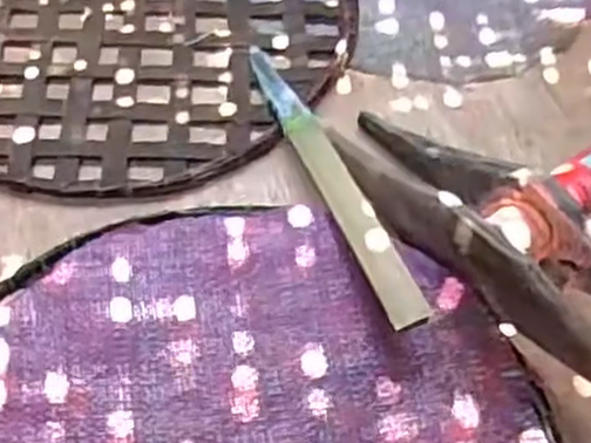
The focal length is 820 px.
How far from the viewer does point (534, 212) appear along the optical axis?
1.618 ft

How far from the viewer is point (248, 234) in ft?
1.69

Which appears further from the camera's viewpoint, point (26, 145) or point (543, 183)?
point (26, 145)

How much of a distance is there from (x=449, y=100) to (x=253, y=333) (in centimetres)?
24.8

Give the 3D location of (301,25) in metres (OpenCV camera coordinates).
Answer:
(0.002, -0.149, 0.651)

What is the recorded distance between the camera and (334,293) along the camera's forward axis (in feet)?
1.64

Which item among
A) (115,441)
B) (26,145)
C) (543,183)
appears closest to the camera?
(115,441)

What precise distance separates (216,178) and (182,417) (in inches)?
7.06

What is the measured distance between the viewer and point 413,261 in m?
0.51

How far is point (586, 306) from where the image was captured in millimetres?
516

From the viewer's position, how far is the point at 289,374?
1.538ft

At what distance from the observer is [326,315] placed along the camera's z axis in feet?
1.62

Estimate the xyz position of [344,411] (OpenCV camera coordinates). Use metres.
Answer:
(0.026, 0.106, 0.458)

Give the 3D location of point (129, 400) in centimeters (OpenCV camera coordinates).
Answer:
(-9.3, 10.0, 44.7)

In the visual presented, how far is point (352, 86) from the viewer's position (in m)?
0.62

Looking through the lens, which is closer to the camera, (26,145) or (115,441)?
(115,441)

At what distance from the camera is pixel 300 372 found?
1.542ft

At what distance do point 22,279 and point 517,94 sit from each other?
1.236ft

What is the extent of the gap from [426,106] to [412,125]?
22mm

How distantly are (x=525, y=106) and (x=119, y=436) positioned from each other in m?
0.38

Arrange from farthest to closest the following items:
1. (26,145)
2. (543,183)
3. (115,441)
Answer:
(26,145), (543,183), (115,441)

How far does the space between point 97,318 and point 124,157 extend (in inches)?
5.21

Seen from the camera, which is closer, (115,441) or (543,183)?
(115,441)
